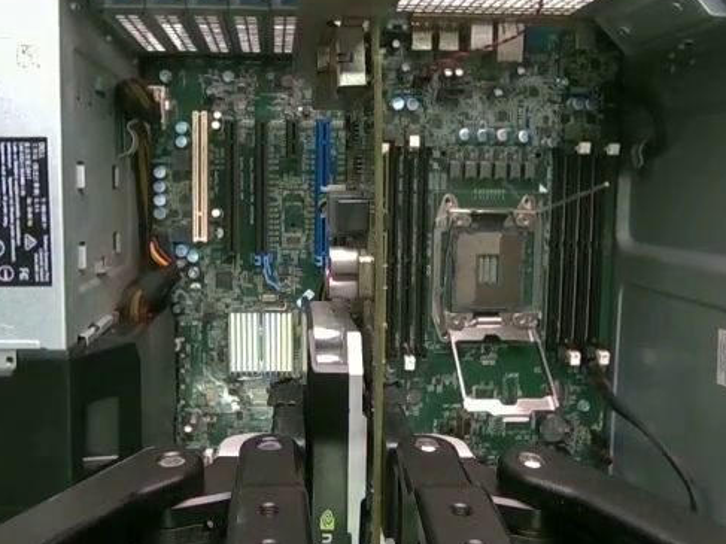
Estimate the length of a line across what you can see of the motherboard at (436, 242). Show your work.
Actual size ≈ 31.3 cm
Edges: (158, 238), (610, 245)
Size in the image = sqrt((610 - 158)^2 + (245 - 238)^2) = 452 px
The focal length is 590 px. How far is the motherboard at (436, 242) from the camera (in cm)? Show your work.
Distance from the camera = focal length * actual size / size in the image = 590 * 31.3 / 452 = 40.9 cm
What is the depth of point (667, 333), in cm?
35.9
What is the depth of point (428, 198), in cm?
40.4
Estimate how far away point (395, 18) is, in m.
0.369
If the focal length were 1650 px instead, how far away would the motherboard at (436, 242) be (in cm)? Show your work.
Distance from the camera = focal length * actual size / size in the image = 1650 * 31.3 / 452 = 114.3 cm
